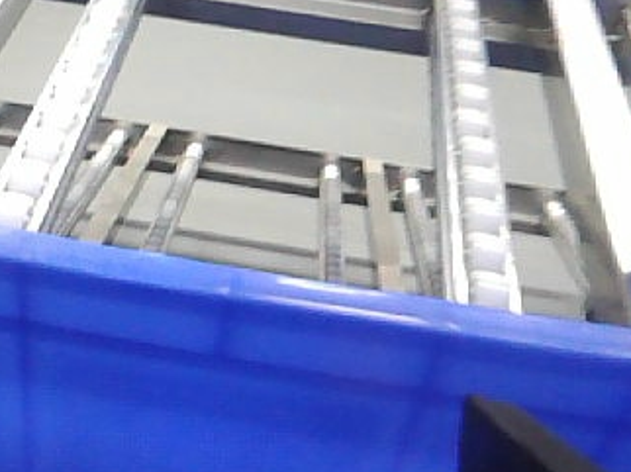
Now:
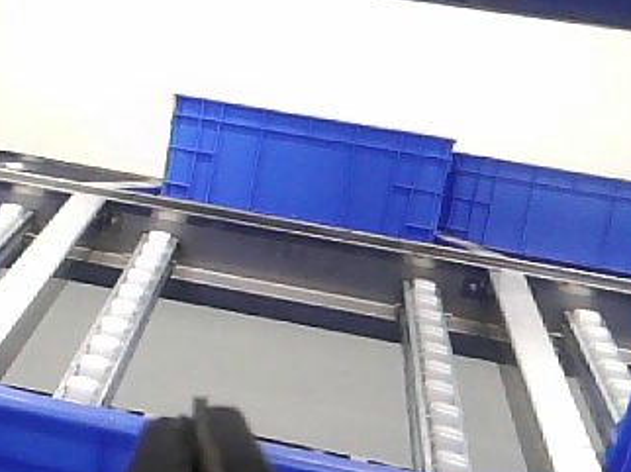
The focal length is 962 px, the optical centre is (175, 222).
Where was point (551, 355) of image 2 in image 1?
[608, 67]
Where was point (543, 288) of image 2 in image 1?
out of view
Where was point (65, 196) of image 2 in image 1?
out of view
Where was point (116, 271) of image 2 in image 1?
out of view
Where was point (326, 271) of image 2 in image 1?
out of view
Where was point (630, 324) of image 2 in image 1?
out of view
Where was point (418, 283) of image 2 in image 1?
out of view
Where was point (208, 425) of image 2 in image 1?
on the gripper
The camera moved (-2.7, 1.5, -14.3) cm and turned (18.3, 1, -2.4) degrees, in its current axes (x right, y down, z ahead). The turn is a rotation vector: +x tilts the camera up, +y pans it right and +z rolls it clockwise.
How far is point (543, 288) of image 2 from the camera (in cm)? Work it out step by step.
Match in image 1: out of view, so can't triangulate
Depth ≈ 107.8 cm
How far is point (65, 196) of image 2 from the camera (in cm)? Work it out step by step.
Match in image 1: out of view, so can't triangulate
Depth ≈ 113.2 cm
